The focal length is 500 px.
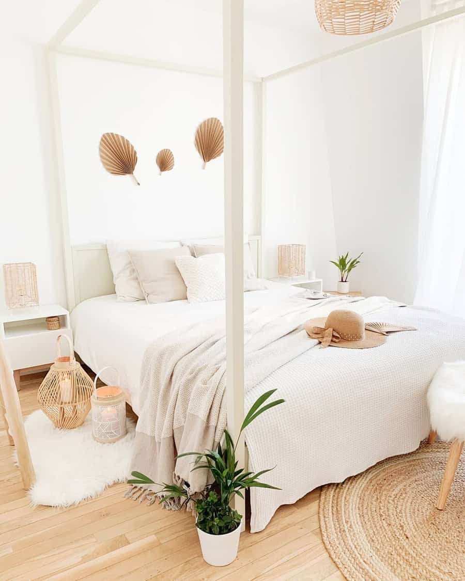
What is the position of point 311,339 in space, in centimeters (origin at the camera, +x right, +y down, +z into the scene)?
(40, 25, 249)

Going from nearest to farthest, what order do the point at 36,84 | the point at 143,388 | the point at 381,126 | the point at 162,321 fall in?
the point at 143,388, the point at 162,321, the point at 36,84, the point at 381,126

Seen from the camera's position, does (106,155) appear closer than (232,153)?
No

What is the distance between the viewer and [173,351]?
93.3 inches

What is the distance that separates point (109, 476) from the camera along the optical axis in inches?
91.3

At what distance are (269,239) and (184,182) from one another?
101cm

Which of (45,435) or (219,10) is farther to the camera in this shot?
(219,10)

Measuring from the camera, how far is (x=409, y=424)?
2.37 metres

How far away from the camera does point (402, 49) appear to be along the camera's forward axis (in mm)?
4207

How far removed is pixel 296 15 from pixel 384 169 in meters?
1.52

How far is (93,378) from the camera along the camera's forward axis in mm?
3523

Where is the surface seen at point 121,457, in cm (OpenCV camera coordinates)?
(-55, 83, 246)

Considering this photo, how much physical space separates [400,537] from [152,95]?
339 centimetres

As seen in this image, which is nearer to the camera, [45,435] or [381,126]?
[45,435]

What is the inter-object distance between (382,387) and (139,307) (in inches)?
66.1

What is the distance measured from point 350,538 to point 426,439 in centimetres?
98

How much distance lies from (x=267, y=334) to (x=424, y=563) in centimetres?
118

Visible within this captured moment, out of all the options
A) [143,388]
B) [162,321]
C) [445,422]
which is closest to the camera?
[445,422]

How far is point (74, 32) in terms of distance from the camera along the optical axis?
3.53 m

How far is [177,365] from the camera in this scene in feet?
7.41

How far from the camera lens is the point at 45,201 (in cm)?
357

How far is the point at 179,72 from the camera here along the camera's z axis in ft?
12.9

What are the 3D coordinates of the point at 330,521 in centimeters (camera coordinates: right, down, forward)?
(40, 93, 201)
